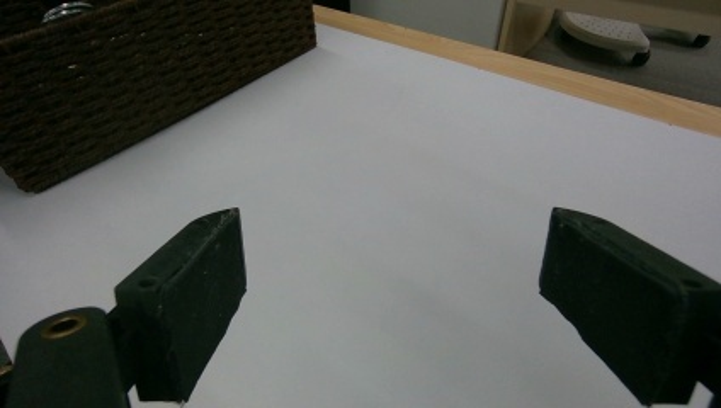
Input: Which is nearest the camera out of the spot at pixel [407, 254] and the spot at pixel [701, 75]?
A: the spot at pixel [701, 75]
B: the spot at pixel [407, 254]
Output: B
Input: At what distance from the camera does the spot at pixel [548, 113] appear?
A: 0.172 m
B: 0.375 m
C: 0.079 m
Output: B
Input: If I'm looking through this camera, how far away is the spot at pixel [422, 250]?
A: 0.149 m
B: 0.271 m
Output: B
